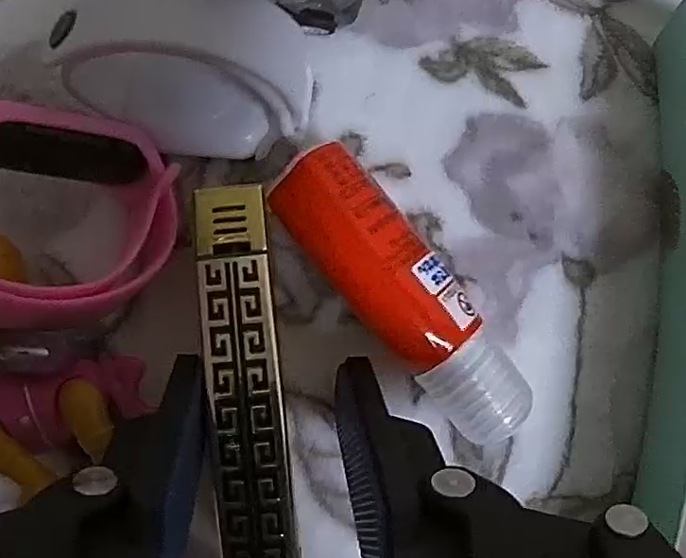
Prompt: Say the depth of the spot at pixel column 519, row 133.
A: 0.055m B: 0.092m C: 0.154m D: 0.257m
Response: C

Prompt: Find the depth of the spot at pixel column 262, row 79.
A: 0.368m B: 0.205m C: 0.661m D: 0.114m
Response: D

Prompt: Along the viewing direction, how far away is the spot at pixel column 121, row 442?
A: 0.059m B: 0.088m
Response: B

